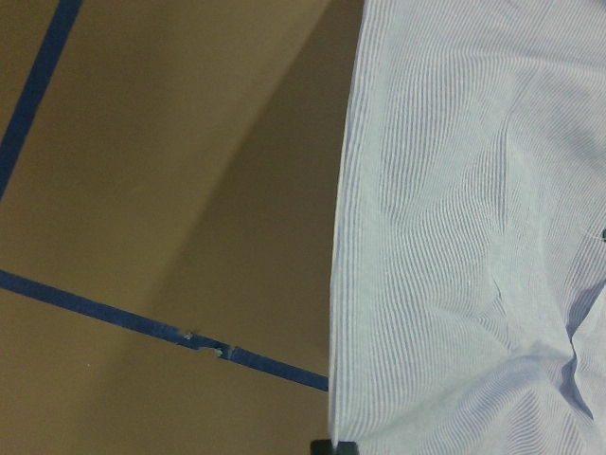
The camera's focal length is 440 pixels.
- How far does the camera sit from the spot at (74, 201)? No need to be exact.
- I'd estimate 25 centimetres.
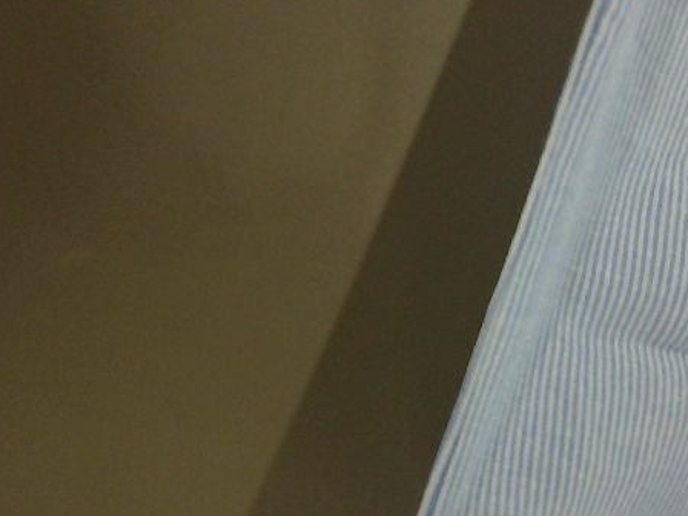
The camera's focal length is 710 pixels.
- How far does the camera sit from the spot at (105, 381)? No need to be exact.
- I'd estimate 18 centimetres.
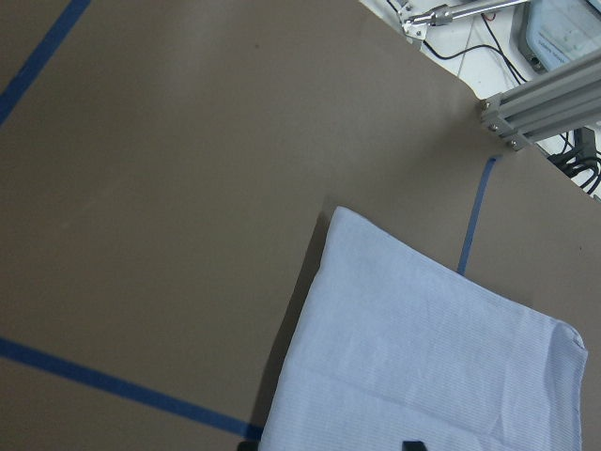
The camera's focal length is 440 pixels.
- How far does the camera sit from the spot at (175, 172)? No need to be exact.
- I'd estimate 31 centimetres.
